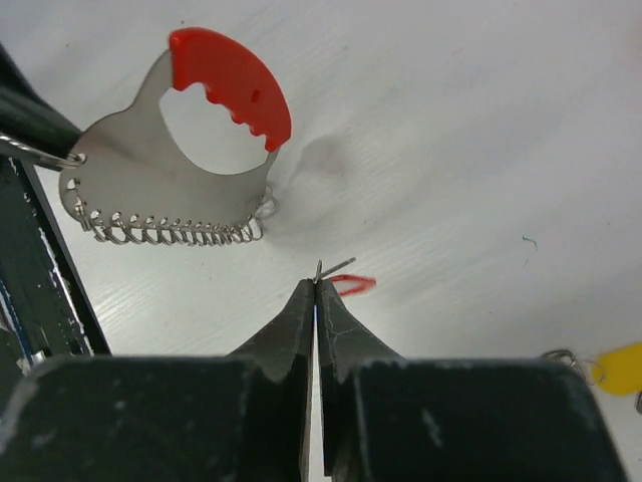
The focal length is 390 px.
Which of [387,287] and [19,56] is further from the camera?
[19,56]

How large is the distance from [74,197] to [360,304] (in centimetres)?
17.6

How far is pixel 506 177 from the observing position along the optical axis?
23.1 centimetres

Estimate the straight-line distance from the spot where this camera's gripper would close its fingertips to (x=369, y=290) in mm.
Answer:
109

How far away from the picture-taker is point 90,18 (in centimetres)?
31.0

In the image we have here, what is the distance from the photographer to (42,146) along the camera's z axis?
10.9 centimetres

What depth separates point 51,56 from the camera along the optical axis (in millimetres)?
321

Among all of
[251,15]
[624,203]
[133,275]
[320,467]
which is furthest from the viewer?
[133,275]

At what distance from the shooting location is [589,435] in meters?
0.030

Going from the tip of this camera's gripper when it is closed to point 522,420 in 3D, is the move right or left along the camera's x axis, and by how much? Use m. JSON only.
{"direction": "right", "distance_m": 0.018}

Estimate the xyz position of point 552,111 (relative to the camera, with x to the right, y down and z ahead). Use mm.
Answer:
(134, -75, 225)

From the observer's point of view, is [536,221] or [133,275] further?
[133,275]

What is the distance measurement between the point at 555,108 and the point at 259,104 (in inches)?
6.77

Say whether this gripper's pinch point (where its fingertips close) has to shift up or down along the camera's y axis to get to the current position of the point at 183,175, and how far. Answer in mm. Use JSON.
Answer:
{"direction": "up", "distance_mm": 44}

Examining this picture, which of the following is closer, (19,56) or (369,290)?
(369,290)

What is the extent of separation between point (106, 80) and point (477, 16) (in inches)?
10.78

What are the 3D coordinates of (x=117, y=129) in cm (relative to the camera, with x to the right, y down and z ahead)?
(-6.4, -3.6, 12.2)

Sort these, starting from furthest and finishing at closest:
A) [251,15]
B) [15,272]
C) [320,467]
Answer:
1. [15,272]
2. [251,15]
3. [320,467]

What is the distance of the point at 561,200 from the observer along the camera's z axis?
0.223 m

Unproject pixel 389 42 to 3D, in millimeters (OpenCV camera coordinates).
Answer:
(44, -127, 249)

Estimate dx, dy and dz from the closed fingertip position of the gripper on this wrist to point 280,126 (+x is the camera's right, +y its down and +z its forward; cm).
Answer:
(-1.8, -7.4, 4.2)

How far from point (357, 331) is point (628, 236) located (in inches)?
8.04

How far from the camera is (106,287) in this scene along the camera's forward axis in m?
0.307

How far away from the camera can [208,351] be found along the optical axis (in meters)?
0.283

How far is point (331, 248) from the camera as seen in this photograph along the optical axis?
25.8cm

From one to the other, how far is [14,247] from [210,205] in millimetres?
246

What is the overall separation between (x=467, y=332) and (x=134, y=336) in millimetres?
241
